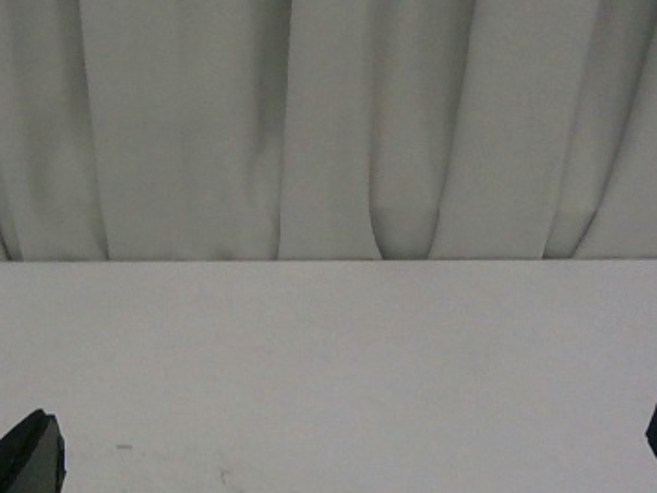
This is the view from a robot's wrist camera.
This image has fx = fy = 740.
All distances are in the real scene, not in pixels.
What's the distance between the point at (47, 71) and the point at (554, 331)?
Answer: 41.6 cm.
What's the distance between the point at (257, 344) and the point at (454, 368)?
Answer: 14.2 cm.
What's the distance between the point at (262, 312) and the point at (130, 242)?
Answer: 11.8 cm.
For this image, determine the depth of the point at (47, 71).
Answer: 49.3 cm.
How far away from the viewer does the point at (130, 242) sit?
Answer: 56.8 cm.
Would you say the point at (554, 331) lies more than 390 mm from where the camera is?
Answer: Yes.
